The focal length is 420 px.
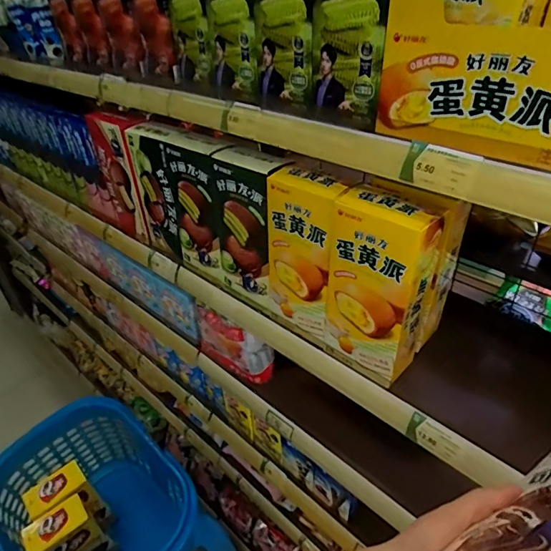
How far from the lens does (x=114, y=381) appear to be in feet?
5.292

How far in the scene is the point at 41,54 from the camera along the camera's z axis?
769 mm

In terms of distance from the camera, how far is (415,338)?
553 mm

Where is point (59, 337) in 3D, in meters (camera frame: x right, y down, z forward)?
(-0.973, 0.278, 1.891)

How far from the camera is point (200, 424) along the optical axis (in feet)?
4.090

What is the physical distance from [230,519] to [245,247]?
96.9 centimetres

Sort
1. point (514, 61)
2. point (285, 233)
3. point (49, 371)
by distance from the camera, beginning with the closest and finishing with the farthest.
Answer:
point (514, 61) → point (285, 233) → point (49, 371)

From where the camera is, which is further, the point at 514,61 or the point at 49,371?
the point at 49,371

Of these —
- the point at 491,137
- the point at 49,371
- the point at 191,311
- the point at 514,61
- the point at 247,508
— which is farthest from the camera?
the point at 49,371

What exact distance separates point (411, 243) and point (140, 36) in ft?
1.641

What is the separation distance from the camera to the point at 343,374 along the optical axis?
0.660 metres

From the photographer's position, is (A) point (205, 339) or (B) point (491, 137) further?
(A) point (205, 339)

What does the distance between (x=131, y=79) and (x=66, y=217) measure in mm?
505

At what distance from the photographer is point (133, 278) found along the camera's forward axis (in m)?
1.026

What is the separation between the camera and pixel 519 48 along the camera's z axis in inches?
12.92

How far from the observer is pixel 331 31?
16.67 inches

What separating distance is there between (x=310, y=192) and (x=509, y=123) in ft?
0.719

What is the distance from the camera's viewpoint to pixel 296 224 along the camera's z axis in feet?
1.768

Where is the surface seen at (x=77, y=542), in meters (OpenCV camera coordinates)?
(-0.378, 0.511, 0.803)

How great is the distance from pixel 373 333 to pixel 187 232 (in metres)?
0.377

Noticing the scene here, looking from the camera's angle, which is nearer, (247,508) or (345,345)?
(345,345)

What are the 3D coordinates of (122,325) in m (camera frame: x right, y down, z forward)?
(-0.455, 0.148, 1.251)

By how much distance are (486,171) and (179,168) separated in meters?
0.455
